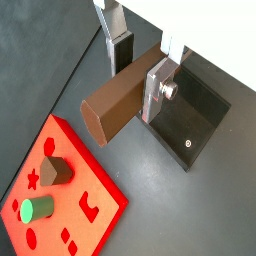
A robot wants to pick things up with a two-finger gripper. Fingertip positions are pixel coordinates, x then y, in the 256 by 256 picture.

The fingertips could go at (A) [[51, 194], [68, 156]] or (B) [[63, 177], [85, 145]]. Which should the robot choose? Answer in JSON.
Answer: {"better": "A", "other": "finger_hits_object"}

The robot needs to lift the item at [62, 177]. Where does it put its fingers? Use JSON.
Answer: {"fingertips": [[58, 191], [59, 149]]}

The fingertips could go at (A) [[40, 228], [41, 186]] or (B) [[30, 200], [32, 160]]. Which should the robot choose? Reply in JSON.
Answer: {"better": "A", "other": "misses"}

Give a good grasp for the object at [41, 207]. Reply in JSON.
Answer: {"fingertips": [[39, 189], [41, 226]]}

